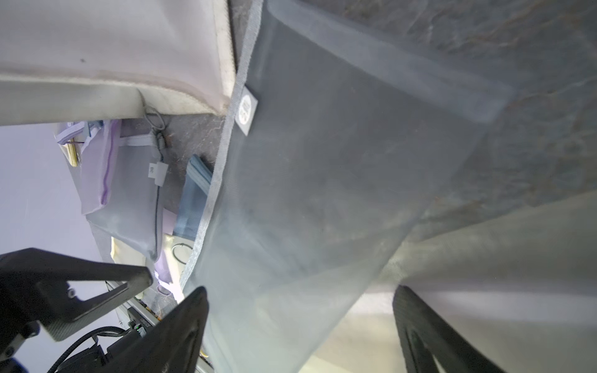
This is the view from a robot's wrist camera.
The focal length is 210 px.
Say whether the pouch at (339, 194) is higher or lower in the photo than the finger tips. higher
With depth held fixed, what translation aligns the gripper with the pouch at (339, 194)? right 2.1 centimetres, up 3.0 centimetres
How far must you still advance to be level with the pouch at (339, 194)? 3.8 centimetres
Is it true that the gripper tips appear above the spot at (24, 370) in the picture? yes
